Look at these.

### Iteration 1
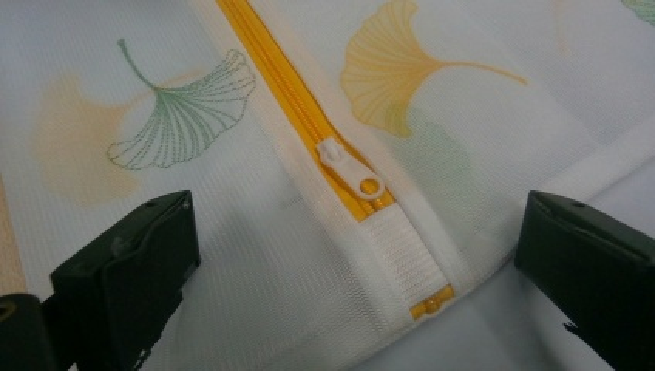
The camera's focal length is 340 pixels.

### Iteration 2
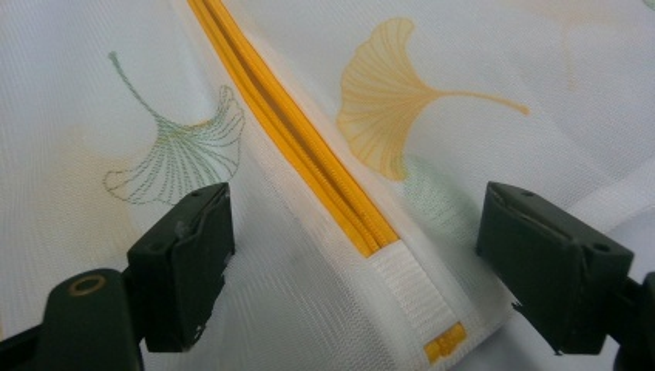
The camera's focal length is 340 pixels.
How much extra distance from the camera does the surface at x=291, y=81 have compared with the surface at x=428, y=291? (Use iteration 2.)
Just about 1.9 inches.
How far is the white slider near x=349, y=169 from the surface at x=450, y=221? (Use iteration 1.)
1.4 inches or so.
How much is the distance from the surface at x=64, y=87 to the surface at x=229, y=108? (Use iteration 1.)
Just about 2.5 inches.
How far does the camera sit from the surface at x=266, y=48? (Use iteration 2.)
I'd estimate 5.4 inches.
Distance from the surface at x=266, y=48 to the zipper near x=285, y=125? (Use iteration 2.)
That's roughly 1.5 inches.
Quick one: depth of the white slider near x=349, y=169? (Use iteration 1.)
Maybe 4.4 inches.
